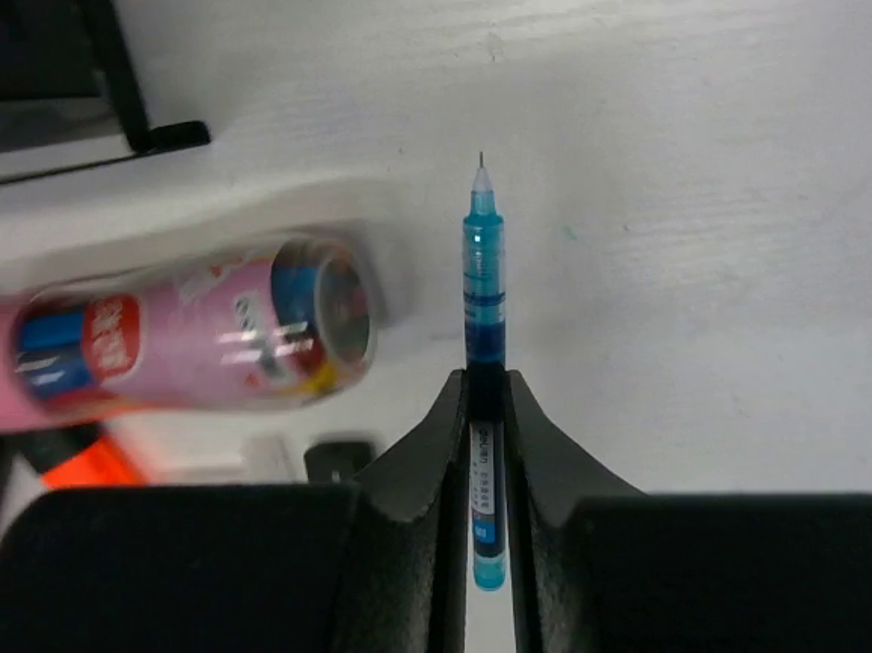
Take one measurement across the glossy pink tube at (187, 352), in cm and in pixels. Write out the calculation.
Real size ≈ 3.9 cm
Edge pixels: (180, 266), (193, 408)
Size in the image = sqrt((193 - 180)^2 + (408 - 266)^2) = 143 px
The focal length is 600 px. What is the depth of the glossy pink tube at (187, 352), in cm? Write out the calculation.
Depth = focal length * real size / size in the image = 600 * 3.9 / 143 = 16.4 cm
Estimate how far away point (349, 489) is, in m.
0.035
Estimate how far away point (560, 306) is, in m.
0.188
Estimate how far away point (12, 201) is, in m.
0.190
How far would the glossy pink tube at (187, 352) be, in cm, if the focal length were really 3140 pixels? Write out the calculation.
Depth = focal length * real size / size in the image = 3140 * 3.9 / 143 = 85.6 cm
